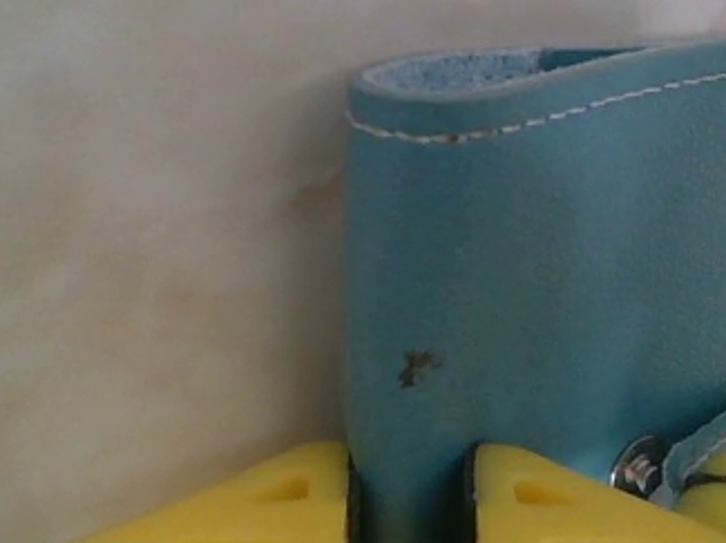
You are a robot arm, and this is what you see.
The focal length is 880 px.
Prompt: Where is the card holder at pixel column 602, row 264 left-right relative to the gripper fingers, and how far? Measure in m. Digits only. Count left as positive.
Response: -0.019

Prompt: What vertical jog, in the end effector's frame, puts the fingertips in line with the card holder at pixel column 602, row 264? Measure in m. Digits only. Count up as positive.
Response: 0.023

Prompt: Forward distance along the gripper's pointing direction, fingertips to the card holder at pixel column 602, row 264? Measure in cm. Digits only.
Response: 0.8

